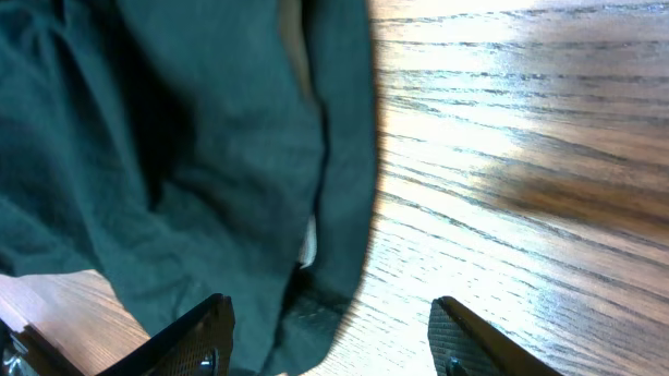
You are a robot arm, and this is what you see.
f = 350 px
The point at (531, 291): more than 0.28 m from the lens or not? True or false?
false

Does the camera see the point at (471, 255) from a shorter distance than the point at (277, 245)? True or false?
true

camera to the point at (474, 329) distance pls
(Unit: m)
roughly 0.071 m

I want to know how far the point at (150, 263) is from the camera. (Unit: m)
roughly 0.212 m

